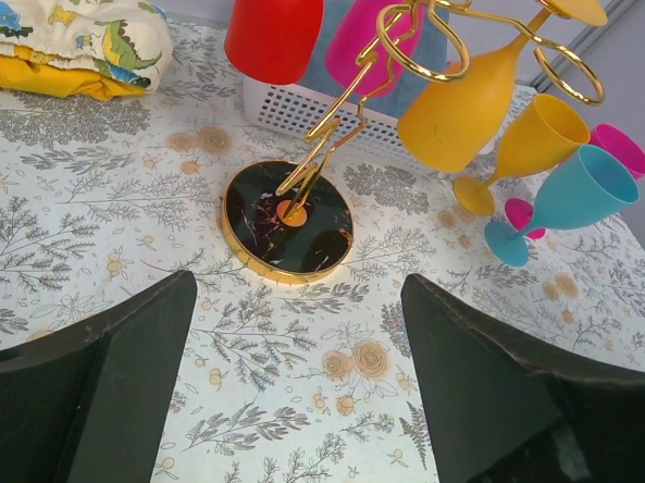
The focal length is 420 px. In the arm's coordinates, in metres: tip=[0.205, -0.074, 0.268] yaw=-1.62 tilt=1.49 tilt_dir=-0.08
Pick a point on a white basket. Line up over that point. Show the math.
White basket: at (290, 110)
Where the gripper would land: (194, 418)
Error right in the picture ≈ 0.058 m
Error up in the picture ≈ 0.336 m
Picture right, in the arm's axes = (cos(yaw), sin(yaw)) = (cos(-1.62), sin(-1.62)) = (-0.049, -0.999)
Picture up, in the arm's axes = (-sin(yaw), cos(yaw)) = (0.999, -0.049)
Move = error right × picture right + error up × picture up = 0.058 × (-0.049, -0.999) + 0.336 × (0.999, -0.049) = (0.333, -0.074) m
Goal = tip + move = (0.205, -0.074) + (0.333, -0.074) = (0.538, -0.148) m
Distance to move = √(0.333² + (-0.074)²) = 0.341 m
Lined up to begin with (within 0.02 m)? 0.341 ≥ 0.02, so no
